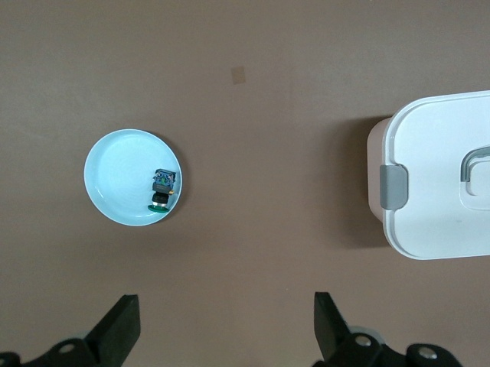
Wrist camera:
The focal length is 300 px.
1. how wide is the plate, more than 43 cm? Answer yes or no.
no
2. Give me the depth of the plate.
56.9 cm
